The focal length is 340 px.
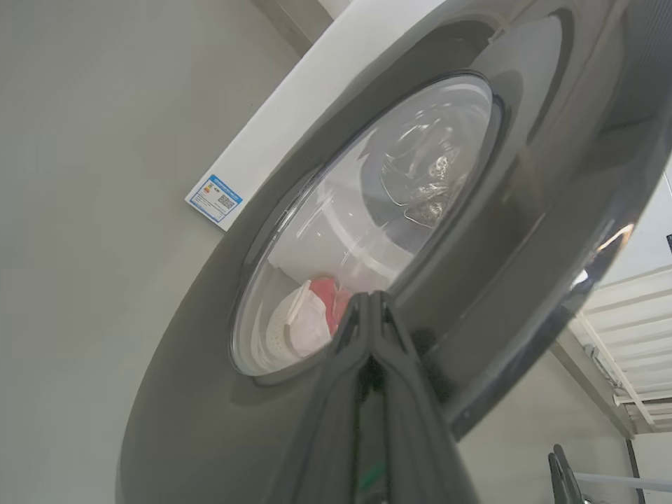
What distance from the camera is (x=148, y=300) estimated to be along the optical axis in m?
0.601

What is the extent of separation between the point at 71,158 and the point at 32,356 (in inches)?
12.41

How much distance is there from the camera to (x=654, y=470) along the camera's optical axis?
172.9 cm

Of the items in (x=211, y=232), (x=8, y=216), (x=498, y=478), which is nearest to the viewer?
(x=8, y=216)

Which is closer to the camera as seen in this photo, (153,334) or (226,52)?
(153,334)

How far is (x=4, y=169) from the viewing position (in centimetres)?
52.2

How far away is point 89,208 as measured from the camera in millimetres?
584

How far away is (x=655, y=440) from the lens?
1824 mm

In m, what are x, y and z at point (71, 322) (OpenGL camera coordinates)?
(-0.388, -0.104, -0.522)

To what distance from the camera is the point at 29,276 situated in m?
0.505

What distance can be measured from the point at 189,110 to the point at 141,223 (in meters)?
0.293

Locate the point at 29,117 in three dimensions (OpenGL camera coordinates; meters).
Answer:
(-0.479, 0.210, -0.563)

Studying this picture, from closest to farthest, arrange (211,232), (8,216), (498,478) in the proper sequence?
(8,216) → (211,232) → (498,478)

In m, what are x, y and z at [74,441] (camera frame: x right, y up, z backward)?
(-0.360, -0.261, -0.475)

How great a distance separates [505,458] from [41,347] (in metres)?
1.526

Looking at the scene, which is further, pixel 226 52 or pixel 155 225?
pixel 226 52

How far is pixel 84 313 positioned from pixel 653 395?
2859mm

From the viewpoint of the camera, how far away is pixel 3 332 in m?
0.468

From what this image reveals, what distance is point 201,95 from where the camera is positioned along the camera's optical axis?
80.8cm

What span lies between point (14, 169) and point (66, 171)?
6.4 cm

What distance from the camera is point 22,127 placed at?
21.78 inches

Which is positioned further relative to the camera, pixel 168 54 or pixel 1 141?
pixel 168 54

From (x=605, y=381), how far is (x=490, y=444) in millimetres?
1293
